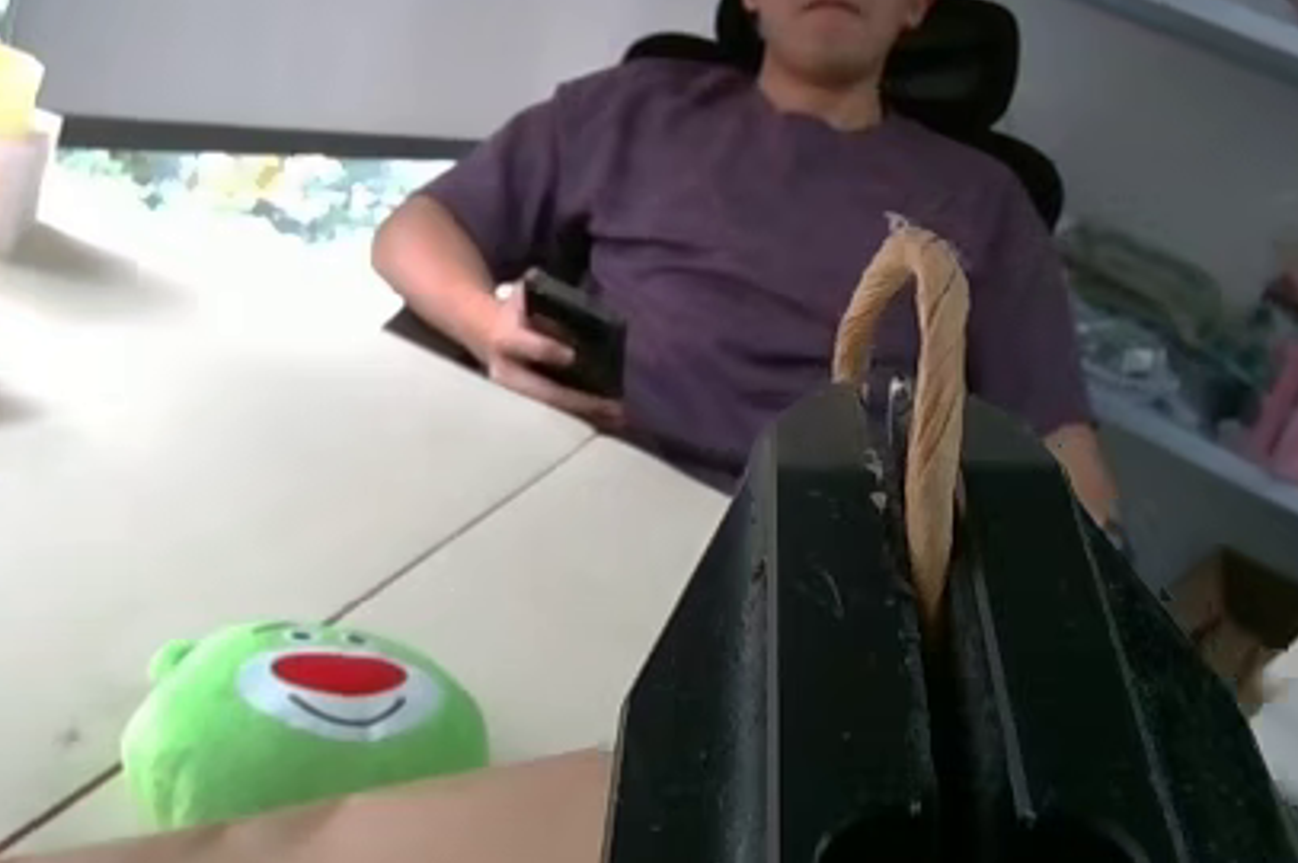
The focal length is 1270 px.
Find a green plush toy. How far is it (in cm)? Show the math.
Pixel: (263, 714)
Edge pixels: (122, 745), (451, 677)
Span in the image = sqrt((451 - 122)**2 + (745 - 677)**2) = 336 px
Physical span ~ 8.6 cm
Depth = focal length * physical span / span in the image = 1270 * 8.6 / 336 = 32.5 cm
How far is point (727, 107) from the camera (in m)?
1.177
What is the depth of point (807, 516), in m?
0.072
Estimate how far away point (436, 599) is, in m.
0.481
